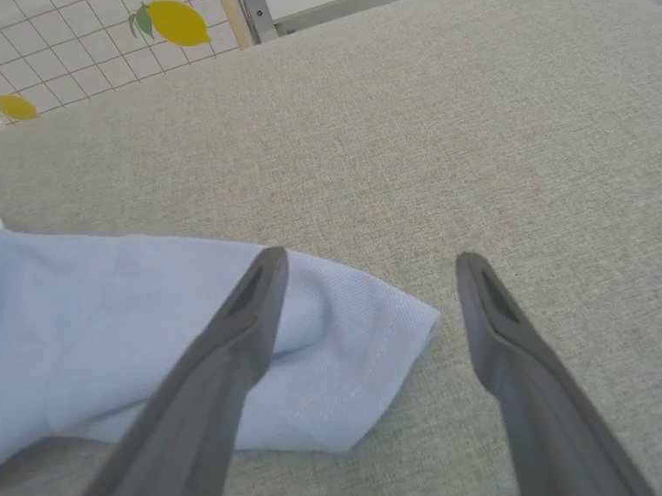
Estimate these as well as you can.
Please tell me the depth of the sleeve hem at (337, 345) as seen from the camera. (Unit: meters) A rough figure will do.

The sleeve hem at (337, 345) sits about 0.15 m away.

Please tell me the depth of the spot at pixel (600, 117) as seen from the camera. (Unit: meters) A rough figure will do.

The spot at pixel (600, 117) sits about 0.20 m away.

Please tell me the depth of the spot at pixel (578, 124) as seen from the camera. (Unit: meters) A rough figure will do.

The spot at pixel (578, 124) sits about 0.20 m away.

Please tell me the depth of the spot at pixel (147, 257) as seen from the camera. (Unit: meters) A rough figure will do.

The spot at pixel (147, 257) sits about 0.17 m away.

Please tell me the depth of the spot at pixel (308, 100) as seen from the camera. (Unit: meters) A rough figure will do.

The spot at pixel (308, 100) sits about 0.24 m away.

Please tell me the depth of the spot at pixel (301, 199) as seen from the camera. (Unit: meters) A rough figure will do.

The spot at pixel (301, 199) sits about 0.20 m away.

